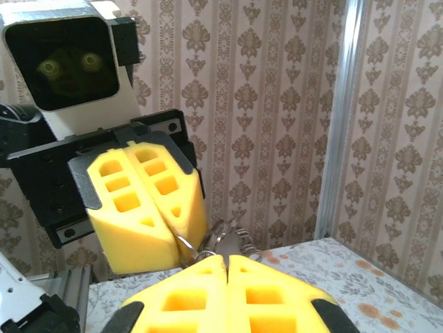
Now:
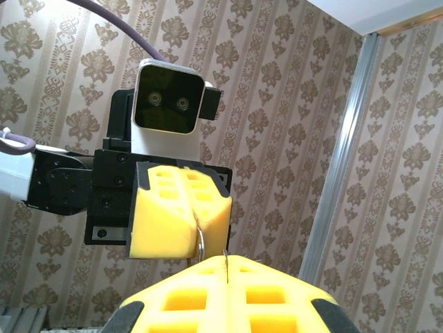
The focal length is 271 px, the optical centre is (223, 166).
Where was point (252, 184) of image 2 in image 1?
[256, 115]
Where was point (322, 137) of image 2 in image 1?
[324, 46]
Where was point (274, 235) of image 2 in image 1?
[289, 161]
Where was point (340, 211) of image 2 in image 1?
[354, 123]
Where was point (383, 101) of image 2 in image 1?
out of view
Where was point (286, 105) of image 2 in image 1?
[278, 17]
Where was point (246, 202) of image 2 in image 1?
[253, 134]
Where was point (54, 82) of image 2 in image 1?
hidden
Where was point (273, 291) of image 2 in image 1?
on the gripper
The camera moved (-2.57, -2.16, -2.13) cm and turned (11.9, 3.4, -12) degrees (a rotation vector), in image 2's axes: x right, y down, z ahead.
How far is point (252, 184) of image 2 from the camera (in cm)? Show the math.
In image 1: (256, 115)
Lens distortion: small
With the camera's turn undone = (256, 115) rotated by (-11.9, -3.4, 12) degrees = (243, 178)
Disparity in x = 243 − 252 = -9 px, too small to triangulate
Depth by eye ≈ 78.2 cm
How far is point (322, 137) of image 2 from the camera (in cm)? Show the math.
In image 1: (324, 46)
Lens distortion: small
With the camera's turn undone = (324, 46) rotated by (-11.9, -3.4, 12) degrees = (316, 129)
Disparity in y = 129 − 137 = -8 px, too small to triangulate
Depth by eye ≈ 86.0 cm
